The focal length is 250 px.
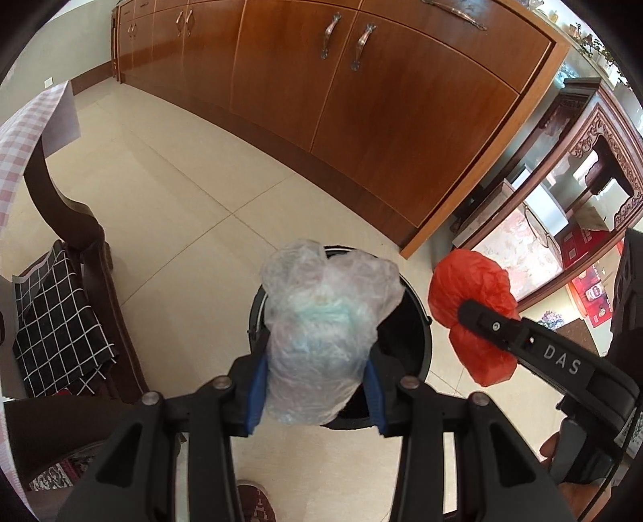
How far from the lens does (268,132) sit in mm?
712

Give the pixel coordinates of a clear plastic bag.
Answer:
[325,333]

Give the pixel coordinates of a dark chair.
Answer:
[76, 224]

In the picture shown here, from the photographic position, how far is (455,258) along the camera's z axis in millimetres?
160

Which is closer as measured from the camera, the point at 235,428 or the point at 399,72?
the point at 235,428

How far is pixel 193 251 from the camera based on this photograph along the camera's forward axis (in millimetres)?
551

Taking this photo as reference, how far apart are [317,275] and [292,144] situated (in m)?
0.721

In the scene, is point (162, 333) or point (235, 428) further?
point (162, 333)

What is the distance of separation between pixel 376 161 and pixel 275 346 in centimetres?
60.1

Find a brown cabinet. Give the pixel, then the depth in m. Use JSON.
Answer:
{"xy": [361, 105], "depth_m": 0.479}

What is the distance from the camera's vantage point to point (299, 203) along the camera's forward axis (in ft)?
2.322

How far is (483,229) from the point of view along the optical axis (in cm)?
51.5

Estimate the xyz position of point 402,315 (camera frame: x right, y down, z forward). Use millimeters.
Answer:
(138, 65, 364)

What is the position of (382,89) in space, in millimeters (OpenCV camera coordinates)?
(154, -413, 420)

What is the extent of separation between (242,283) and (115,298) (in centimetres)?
29.3

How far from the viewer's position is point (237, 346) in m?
0.476

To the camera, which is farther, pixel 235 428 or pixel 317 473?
pixel 317 473

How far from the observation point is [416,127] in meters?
0.441

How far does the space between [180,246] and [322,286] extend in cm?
57.0

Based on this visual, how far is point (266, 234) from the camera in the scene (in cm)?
62.6
